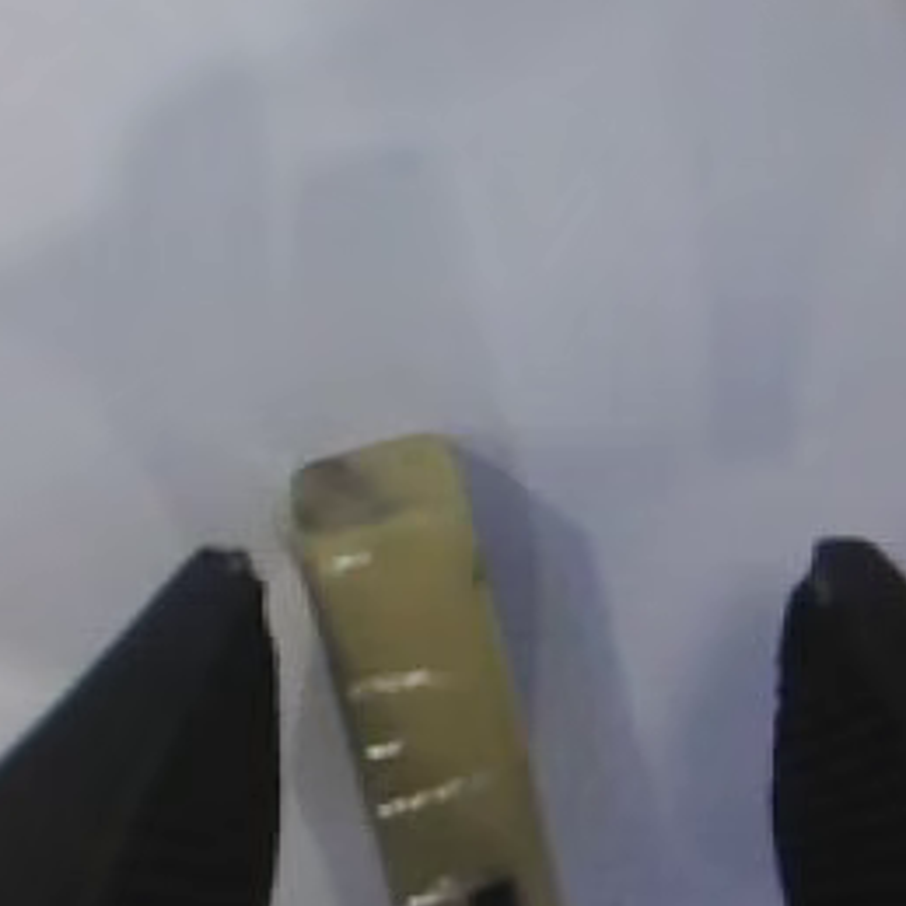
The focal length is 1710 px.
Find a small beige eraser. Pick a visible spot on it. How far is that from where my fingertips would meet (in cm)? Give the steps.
Where the fingertips would meet: at (517, 593), depth ≈ 12.1 cm
Small beige eraser: at (425, 704), depth ≈ 11.5 cm
Ahead = object depth - fingertip depth = 11.5 - 12.1 = -0.6 cm
Right of the fingertips ≈ -0.6 cm
Down from the fingertips ≈ 0.6 cm
Straight-line distance = sqrt(ahead^2 + right^2 + down^2) = sqrt((-0.6)^2 + (-0.6)^2 + 0.6^2) = 1.0 cm
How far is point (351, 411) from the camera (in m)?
0.134
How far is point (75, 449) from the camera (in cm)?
13.1
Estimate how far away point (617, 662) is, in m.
0.139
